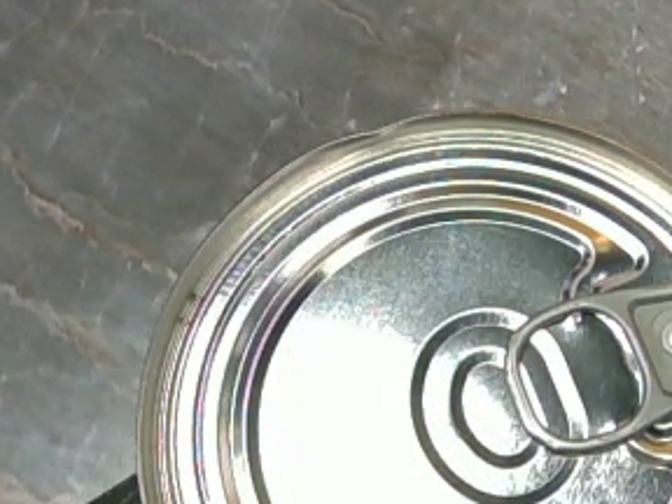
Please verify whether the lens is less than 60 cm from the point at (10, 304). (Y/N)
Y

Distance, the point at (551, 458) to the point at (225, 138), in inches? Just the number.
6.7

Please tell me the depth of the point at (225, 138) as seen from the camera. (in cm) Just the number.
26.0

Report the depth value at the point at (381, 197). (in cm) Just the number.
12.2

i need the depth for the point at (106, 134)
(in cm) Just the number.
26.1

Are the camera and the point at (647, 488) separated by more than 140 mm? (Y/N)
N

